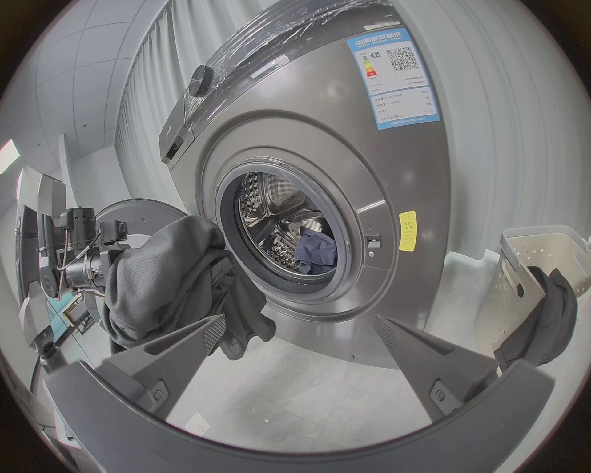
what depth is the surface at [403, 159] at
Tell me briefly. Around 5.5 inches.
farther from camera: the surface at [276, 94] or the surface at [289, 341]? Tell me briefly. The surface at [289, 341] is further.
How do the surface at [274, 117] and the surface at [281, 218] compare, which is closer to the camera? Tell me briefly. The surface at [274, 117] is the nearer one.
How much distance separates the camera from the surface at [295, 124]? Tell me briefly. The depth is 6.9 inches.
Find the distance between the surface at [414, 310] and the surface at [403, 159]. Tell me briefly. About 9.4 inches.
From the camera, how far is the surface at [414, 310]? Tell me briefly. I'd say 8.6 inches.
